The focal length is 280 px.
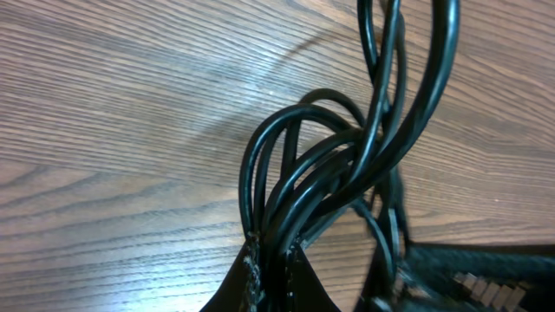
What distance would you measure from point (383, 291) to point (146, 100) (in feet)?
0.603

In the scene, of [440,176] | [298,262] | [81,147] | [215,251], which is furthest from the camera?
[440,176]

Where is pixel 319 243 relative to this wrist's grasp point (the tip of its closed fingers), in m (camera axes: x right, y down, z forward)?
(0.037, 0.043, 0.153)

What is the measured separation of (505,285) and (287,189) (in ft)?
0.338

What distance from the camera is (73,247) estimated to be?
18.9 centimetres

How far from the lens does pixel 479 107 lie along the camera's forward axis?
292mm

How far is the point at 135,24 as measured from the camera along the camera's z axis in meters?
0.188

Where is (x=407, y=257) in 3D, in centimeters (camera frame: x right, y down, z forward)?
(6.0, 4.8, 13.2)

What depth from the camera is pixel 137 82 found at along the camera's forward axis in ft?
0.628

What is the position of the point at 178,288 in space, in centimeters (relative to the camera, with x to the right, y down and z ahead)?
(-7.7, 10.1, 21.4)

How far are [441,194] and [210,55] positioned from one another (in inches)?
10.16

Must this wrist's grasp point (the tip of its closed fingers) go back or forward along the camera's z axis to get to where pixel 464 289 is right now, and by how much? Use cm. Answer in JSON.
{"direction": "forward", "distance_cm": 3.0}

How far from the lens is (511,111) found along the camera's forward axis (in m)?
0.307

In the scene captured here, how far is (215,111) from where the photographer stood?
8.24 inches

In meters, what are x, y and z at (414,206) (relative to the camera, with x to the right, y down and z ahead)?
(0.135, 0.050, 0.278)

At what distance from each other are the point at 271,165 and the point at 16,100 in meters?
0.171

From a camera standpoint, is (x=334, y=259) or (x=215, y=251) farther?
(x=334, y=259)

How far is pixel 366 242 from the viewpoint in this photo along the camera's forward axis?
264mm

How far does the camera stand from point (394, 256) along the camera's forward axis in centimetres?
13.0

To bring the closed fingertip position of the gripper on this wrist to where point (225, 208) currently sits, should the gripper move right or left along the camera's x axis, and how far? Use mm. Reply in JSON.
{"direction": "left", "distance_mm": 40}

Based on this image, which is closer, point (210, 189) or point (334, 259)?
point (210, 189)

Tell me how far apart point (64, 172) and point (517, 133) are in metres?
0.431

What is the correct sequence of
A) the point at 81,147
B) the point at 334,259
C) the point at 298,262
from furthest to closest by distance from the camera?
the point at 334,259 → the point at 81,147 → the point at 298,262

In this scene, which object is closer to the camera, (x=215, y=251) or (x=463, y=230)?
(x=215, y=251)

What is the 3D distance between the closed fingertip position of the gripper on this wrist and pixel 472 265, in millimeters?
90

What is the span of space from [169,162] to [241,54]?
3.78 inches

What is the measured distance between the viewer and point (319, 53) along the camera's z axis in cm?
23.0
